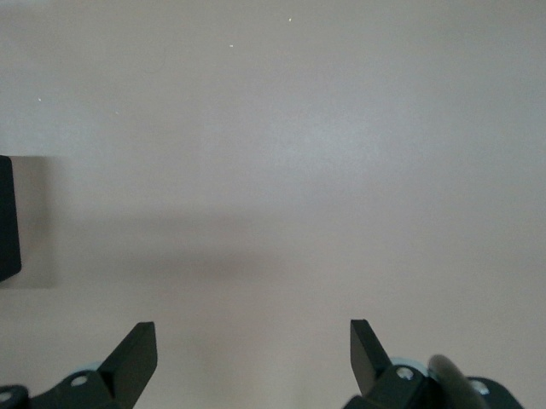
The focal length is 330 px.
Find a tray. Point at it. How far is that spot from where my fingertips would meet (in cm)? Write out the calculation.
Where the fingertips would meet: pixel (253, 325), depth ≈ 16.4 cm
Tray: pixel (7, 217), depth ≈ 57.6 cm
Forward = object depth - fingertip depth = 57.6 - 16.4 = 41.2 cm
Right of the fingertips ≈ -46.1 cm
Down from the fingertips ≈ -3.9 cm
Distance = sqrt(forward^2 + right^2 + down^2) = sqrt(41.2^2 + (-46.1)^2 + (-3.9)^2) = 62.0 cm
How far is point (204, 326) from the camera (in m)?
0.643
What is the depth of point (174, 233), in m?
0.624
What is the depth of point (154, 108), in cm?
59.9
